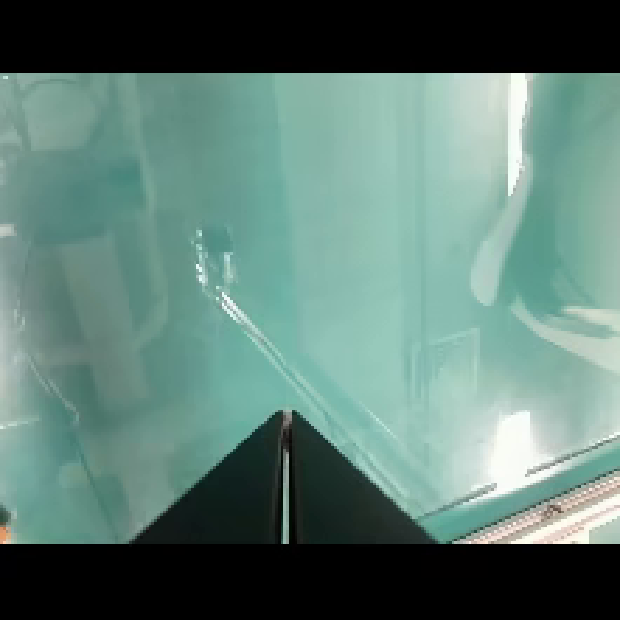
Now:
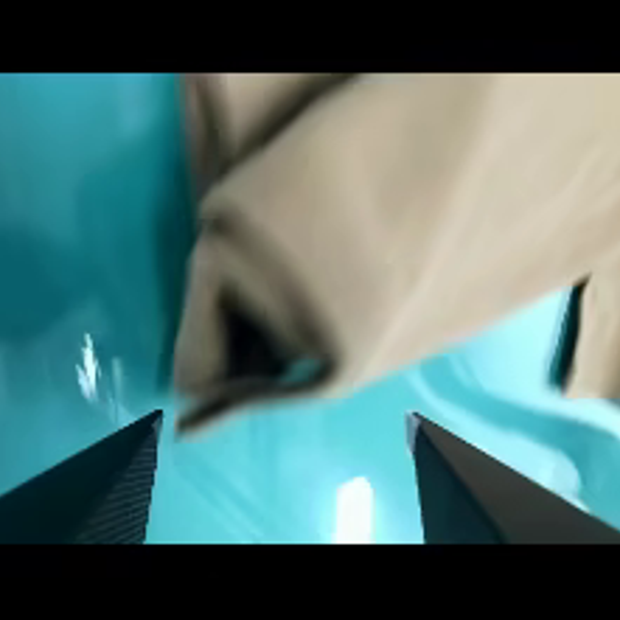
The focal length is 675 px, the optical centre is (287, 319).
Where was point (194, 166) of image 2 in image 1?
out of view
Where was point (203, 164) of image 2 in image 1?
out of view
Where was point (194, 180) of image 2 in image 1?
out of view
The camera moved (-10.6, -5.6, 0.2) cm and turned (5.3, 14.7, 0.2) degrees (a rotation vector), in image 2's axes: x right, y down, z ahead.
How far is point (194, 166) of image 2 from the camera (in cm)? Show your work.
Same point in image 1: out of view, so can't triangulate
Estimated depth: about 21.7 cm
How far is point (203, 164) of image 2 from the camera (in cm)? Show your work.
Same point in image 1: out of view, so can't triangulate
Estimated depth: about 21.7 cm
